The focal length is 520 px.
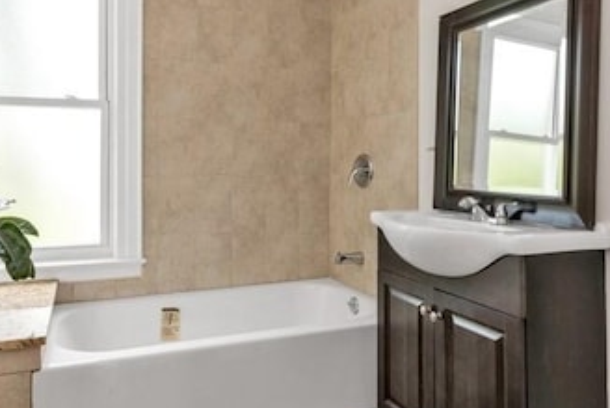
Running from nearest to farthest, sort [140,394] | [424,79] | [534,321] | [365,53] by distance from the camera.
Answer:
[534,321], [140,394], [424,79], [365,53]

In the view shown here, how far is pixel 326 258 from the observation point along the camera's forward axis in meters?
3.06

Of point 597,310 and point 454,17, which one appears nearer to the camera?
point 597,310

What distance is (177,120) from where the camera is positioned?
2623 mm

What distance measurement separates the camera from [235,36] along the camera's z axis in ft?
8.90

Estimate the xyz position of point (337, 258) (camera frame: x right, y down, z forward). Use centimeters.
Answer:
(16, 28, 276)

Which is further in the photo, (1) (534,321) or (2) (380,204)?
(2) (380,204)

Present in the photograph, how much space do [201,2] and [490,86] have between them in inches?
60.3

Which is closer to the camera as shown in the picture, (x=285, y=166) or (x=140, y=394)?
(x=140, y=394)

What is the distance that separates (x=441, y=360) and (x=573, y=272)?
1.62 feet

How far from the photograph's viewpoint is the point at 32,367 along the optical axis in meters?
1.73

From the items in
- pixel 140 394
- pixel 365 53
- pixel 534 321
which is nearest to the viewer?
pixel 534 321

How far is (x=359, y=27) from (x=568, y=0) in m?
1.27

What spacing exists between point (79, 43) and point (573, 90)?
217cm

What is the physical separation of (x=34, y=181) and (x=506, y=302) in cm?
214

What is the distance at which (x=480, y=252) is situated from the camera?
58.3 inches

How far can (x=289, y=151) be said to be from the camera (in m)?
2.91

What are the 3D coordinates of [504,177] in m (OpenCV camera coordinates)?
(0.67, -0.10, 1.85)

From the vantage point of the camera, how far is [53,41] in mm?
2414

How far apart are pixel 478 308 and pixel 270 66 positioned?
1.77 meters

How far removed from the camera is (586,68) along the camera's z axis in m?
1.55

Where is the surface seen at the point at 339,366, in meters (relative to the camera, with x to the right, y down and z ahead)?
(0.13, 0.68, 2.25)

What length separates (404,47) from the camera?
238 centimetres
